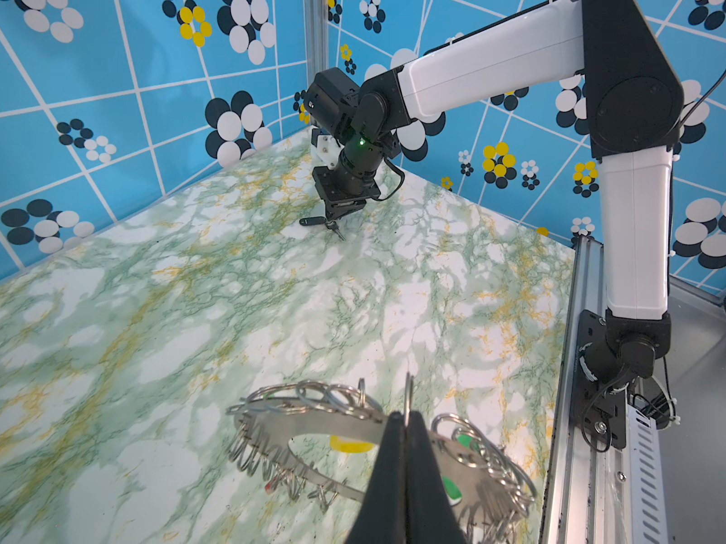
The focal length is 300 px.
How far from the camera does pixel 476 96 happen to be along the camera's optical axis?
0.28m

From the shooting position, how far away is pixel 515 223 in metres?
0.63

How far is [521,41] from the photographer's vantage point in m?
0.23

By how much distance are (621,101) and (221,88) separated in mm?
645

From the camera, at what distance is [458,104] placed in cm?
29.4

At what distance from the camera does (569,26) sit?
0.21 meters

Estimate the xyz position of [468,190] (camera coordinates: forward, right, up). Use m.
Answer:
(0.724, 0.269, 0.194)

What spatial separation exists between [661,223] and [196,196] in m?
0.68

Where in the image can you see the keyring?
[279,426]

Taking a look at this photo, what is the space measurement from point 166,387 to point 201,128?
444mm

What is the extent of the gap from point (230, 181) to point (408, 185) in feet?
1.21

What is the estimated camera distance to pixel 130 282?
47.3 cm

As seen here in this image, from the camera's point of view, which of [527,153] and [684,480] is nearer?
[684,480]

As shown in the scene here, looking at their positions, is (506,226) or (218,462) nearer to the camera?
(218,462)

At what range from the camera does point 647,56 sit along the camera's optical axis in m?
0.18

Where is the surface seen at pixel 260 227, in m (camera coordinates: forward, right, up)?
(0.558, -0.174, 0.076)

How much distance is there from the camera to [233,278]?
0.49 m

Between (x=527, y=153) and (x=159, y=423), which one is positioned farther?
(x=527, y=153)

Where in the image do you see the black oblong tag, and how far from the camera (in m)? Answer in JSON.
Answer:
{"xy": [312, 220], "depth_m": 0.569}
